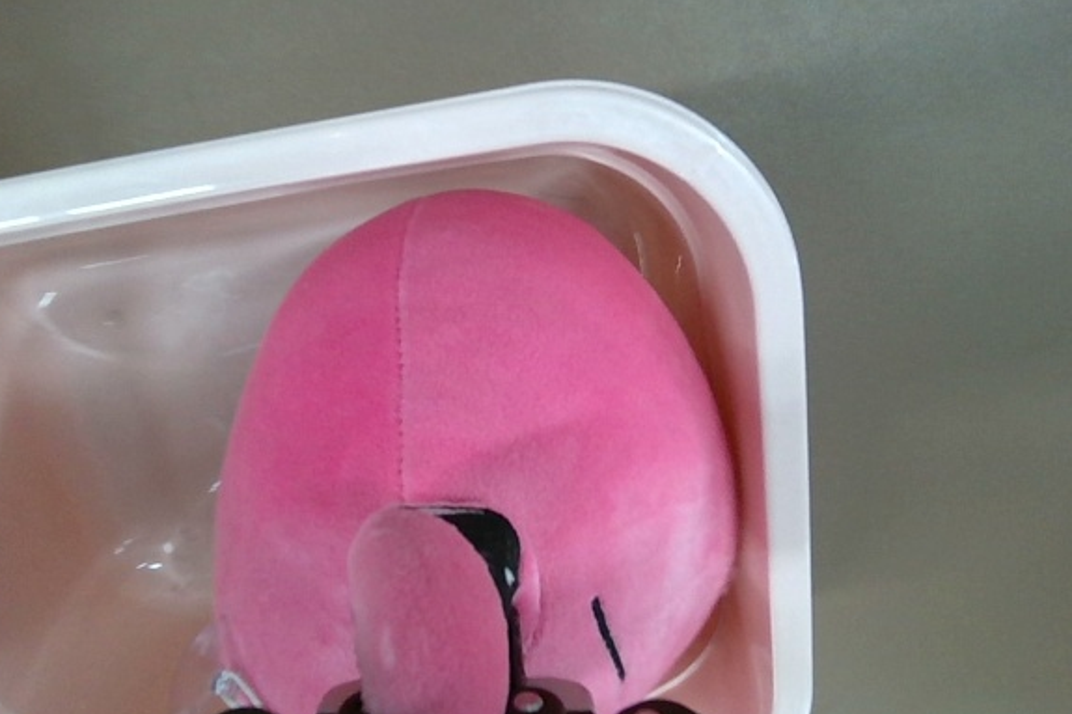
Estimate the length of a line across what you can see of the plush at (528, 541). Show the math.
Real size: about 14.3 cm
Opposite edges: (263, 342), (679, 654)
Size in pixels = sqrt((679 - 263)^2 + (654 - 342)^2) = 520 px
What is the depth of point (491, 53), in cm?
29.1
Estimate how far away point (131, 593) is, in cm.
36.1
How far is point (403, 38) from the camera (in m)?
0.290
